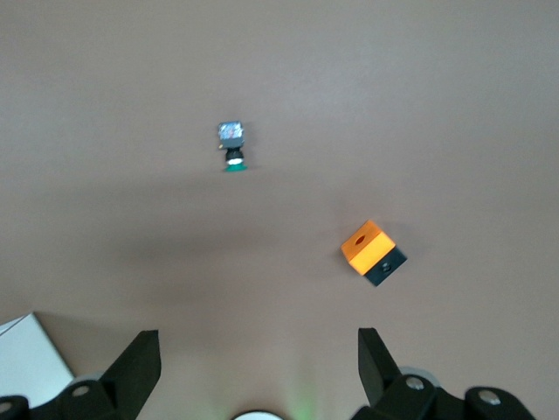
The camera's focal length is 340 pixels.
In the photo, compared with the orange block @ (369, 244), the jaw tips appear lower.
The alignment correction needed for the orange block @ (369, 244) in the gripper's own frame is 15.4 cm right and 3.6 cm down.
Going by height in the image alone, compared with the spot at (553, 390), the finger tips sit higher.
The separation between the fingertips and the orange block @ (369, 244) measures 40.0 cm.
